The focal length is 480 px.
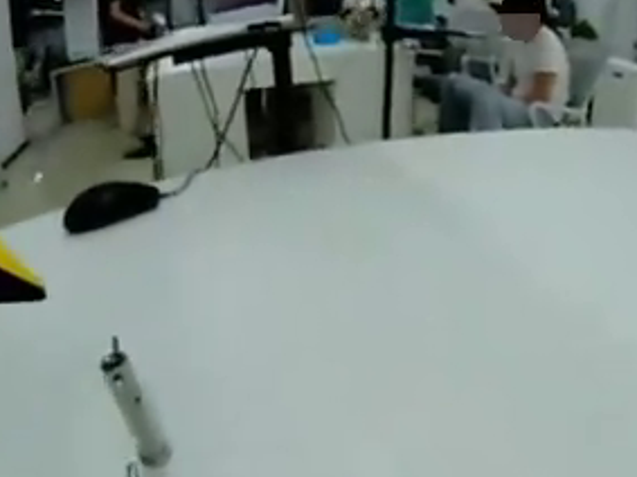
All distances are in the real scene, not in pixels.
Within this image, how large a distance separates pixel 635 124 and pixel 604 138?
253.5 cm

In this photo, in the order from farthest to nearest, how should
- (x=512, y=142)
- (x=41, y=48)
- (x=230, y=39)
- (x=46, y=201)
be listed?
(x=41, y=48)
(x=46, y=201)
(x=512, y=142)
(x=230, y=39)

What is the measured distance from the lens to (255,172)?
1.879ft

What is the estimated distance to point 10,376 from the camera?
0.880 feet

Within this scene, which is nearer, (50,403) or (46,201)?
(50,403)

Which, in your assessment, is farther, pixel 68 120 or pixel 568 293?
pixel 68 120

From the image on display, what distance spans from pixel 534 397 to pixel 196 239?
1.013 feet

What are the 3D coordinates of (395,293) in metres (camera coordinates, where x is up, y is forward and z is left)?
(-0.038, 0.326, -0.053)

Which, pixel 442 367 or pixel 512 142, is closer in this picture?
pixel 442 367

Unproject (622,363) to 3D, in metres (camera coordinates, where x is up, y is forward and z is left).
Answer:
(-0.072, 0.243, -0.186)

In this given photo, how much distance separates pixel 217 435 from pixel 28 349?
17.7 cm

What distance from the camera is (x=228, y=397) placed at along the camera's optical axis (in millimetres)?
247

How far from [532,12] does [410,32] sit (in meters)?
0.65

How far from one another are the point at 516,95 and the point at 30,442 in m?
2.33

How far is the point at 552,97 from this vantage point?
1.99 metres

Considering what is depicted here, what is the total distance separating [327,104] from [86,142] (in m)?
2.92

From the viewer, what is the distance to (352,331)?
0.29 m

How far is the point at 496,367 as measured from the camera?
252mm

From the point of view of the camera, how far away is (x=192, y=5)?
470.1cm

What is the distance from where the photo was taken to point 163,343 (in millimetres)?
293

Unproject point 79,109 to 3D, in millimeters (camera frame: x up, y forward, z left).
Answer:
(1459, 4563, 2572)

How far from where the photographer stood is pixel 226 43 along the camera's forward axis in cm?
63.8

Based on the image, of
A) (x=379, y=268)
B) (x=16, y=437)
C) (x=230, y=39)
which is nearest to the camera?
(x=16, y=437)
